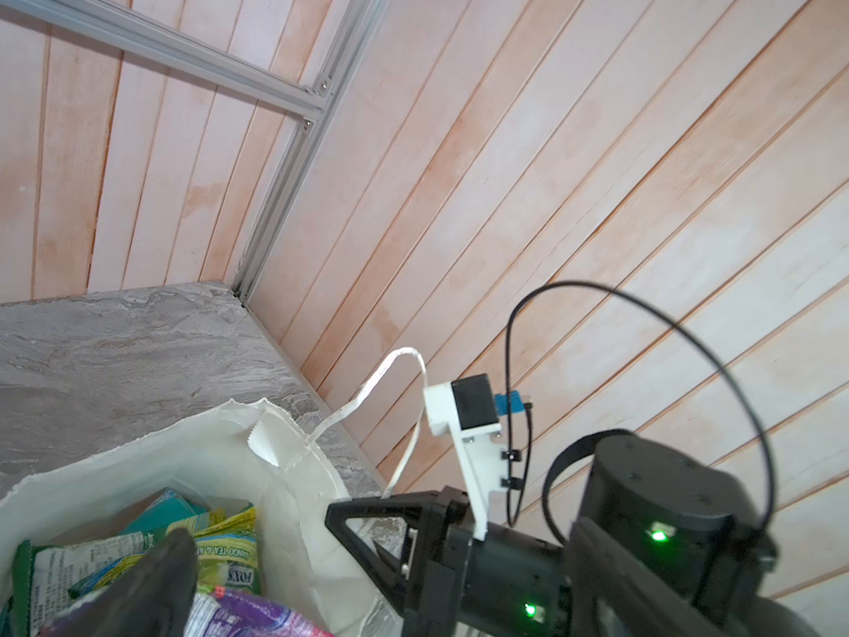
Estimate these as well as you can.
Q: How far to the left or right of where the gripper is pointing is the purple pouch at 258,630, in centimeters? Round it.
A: Close to 7 centimeters left.
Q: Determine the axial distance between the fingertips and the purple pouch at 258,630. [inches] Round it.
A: I'd say 2 inches.
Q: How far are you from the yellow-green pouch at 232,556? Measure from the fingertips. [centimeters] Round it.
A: The yellow-green pouch at 232,556 is 27 centimeters away.
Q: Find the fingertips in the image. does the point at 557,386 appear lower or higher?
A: In the image, the point at 557,386 appears higher than the fingertips.
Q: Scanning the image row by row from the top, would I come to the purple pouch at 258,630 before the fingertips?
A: No.
